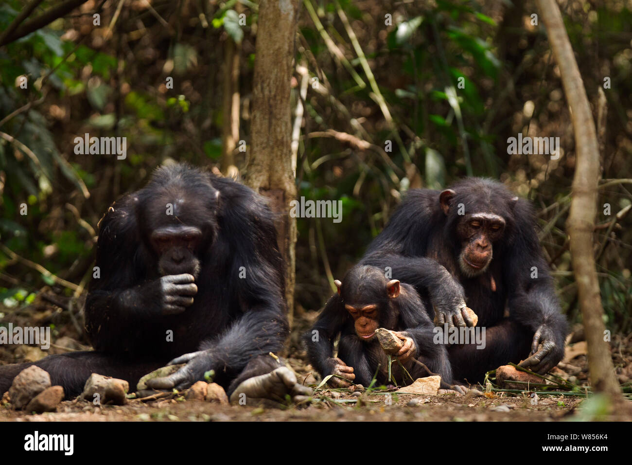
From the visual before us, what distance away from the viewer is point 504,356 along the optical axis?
714cm

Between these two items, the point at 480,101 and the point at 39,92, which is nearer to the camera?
the point at 39,92

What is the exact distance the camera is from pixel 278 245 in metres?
7.20

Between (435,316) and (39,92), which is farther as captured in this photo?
(39,92)

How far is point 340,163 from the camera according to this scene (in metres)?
12.8

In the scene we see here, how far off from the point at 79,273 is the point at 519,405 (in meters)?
8.01

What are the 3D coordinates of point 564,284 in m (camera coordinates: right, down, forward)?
(3.92, 0.83, 11.13)

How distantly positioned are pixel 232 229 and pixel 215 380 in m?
1.37

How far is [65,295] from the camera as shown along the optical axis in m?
9.97

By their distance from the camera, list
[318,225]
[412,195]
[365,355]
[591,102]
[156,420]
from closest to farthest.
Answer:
[156,420], [365,355], [412,195], [318,225], [591,102]

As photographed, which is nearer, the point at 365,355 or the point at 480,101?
the point at 365,355

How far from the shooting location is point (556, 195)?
1186 cm

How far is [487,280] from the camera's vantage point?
24.5 ft

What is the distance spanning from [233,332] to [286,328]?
0.47 meters

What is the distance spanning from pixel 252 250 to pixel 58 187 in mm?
6503

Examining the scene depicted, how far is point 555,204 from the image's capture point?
28.7 ft

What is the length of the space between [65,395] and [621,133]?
9.92 meters

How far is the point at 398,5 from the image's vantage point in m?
11.2

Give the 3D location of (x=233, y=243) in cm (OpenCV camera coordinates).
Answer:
(-74, 10, 625)

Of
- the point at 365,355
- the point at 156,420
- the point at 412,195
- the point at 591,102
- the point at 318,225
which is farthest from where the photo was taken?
the point at 591,102

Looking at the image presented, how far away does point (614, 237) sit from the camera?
9.39m

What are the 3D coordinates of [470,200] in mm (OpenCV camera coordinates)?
(1590, -328, 7258)

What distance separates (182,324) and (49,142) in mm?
4438
